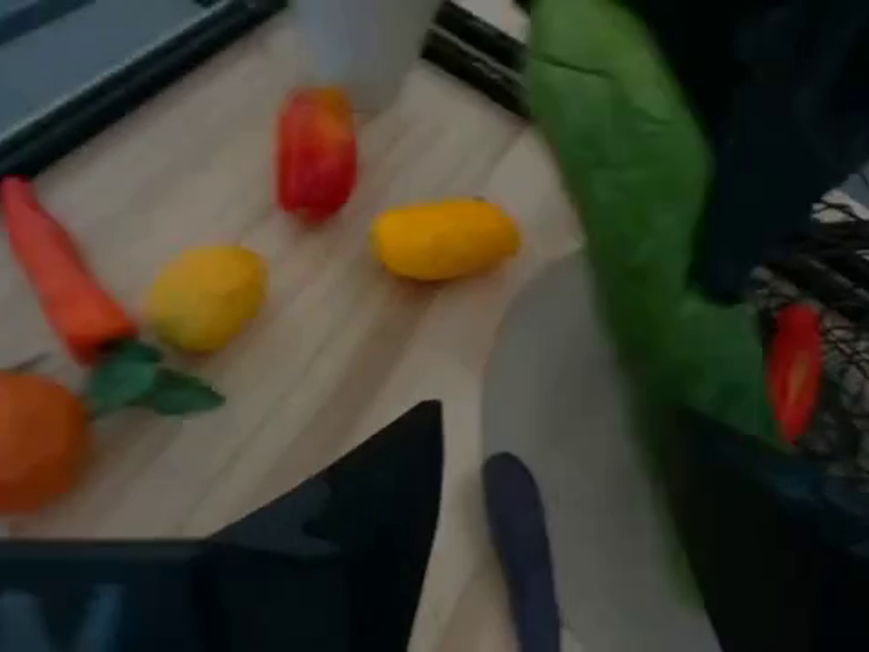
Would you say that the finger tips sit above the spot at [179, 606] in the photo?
Yes.
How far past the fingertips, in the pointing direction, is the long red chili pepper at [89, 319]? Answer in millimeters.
Depth-wise, along the approach, the long red chili pepper at [89, 319] lies in front of the fingers by 210 millimeters.
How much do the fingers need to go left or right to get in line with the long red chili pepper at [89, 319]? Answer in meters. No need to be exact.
The lateral shift required before the jaws line up with the long red chili pepper at [89, 319] is 0.24 meters to the left.
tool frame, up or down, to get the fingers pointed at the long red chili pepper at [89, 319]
In gripper coordinates, pointing straight at the long red chili pepper at [89, 319] requires the gripper to move down.
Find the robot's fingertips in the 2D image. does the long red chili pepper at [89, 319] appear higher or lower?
In the 2D image, the long red chili pepper at [89, 319] appears higher than the robot's fingertips.
